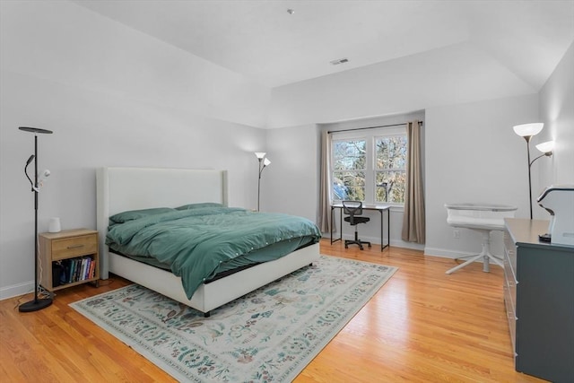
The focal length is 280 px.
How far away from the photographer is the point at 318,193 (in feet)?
19.5

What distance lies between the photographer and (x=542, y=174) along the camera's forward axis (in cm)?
360

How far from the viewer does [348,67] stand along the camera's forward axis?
169 inches

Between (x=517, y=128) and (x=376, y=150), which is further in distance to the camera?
(x=376, y=150)

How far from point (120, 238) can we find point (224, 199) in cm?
226

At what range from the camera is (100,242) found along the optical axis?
358cm

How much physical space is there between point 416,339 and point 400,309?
528mm

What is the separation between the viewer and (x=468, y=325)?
2402mm

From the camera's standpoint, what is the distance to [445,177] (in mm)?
4449

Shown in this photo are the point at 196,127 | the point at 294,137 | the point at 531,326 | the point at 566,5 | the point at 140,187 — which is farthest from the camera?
the point at 294,137

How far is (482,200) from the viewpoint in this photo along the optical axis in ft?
13.7

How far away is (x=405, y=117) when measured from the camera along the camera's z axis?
505cm

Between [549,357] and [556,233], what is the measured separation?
0.73m

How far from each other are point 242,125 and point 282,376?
16.2ft

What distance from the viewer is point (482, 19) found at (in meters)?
2.75

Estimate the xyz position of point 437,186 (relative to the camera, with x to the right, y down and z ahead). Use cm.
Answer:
(239, -9, 452)

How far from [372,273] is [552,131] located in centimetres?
256

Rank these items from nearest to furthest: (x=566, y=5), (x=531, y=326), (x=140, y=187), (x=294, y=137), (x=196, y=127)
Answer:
(x=531, y=326), (x=566, y=5), (x=140, y=187), (x=196, y=127), (x=294, y=137)

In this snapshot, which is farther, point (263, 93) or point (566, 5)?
point (263, 93)

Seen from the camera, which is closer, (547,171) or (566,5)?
(566,5)

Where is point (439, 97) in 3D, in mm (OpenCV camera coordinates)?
(2311, -1431, 4316)

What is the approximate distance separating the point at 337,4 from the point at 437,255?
12.7 feet

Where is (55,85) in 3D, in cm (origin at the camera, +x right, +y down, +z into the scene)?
(-269, -123, 329)
